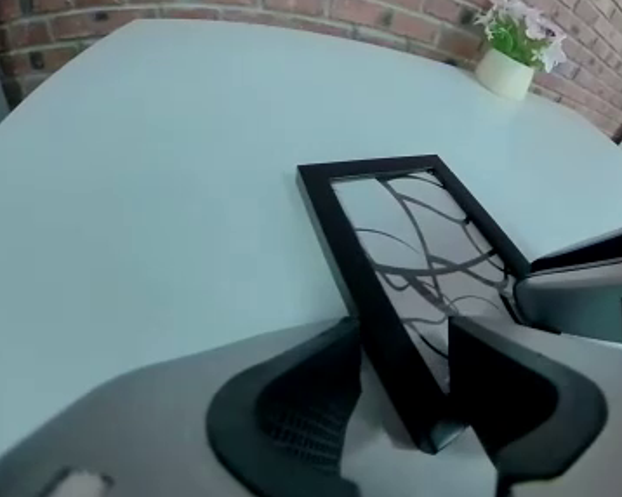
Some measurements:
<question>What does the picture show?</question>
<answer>A gripper is at the edge of a black-framed picture with a branching line pattern on a white table, with a potted flower and a brick wall behind.</answer>
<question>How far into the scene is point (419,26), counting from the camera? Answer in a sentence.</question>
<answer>Point (419,26) sits 36.9 cm from the camera.</answer>
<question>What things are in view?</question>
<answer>Black frame, white table, potted flowers, brick wall, gripper.</answer>
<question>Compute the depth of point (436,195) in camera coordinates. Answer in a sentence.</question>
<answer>Point (436,195) appears at a camera distance of 15.6 cm.</answer>
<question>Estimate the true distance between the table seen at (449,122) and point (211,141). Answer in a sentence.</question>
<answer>A string stretched from the table seen at (449,122) to point (211,141) would measure 24.7 cm.</answer>
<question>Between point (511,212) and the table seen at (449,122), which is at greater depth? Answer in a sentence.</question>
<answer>Ranking point (511,212) and the table seen at (449,122) by depth, the farther comes out as the table seen at (449,122).</answer>
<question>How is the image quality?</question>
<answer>The image is somewhat soft and blurry, with a cool tint.</answer>
